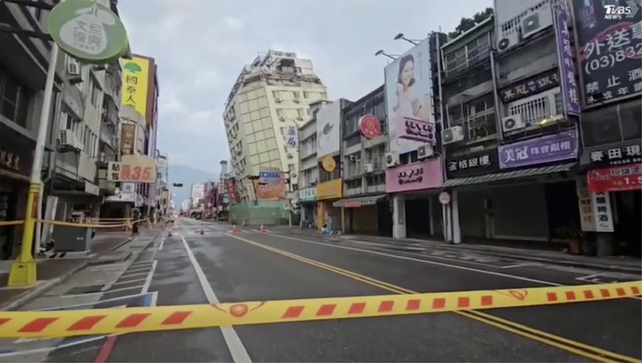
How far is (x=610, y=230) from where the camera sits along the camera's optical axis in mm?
13125

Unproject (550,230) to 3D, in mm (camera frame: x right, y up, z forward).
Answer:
(11860, -2524, 18562)

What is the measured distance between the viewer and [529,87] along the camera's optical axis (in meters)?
16.5

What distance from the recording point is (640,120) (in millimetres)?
12180

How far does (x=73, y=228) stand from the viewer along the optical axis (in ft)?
46.5

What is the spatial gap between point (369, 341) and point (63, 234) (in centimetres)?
1388

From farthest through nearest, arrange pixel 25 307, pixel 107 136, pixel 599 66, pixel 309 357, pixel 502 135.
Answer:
1. pixel 107 136
2. pixel 502 135
3. pixel 599 66
4. pixel 25 307
5. pixel 309 357

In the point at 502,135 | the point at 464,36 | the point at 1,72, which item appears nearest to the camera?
the point at 1,72

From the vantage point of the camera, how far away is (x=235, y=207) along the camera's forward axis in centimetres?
7125

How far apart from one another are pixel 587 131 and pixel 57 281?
18.0m

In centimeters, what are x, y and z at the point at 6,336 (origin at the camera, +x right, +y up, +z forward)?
(-259, -128, 296)

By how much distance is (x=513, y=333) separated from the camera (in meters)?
4.88

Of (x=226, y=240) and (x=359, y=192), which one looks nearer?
(x=226, y=240)

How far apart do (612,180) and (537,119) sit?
443cm

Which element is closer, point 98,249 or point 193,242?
point 98,249

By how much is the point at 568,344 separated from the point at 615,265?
9290mm

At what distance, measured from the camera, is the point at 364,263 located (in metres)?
12.1

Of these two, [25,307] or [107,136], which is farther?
[107,136]

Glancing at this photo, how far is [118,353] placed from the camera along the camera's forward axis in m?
4.38

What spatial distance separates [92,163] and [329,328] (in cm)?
2220

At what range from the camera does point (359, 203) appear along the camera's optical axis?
29094mm

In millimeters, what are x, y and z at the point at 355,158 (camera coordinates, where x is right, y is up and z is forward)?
(3036, 2024, 31953)

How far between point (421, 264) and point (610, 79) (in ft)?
32.2
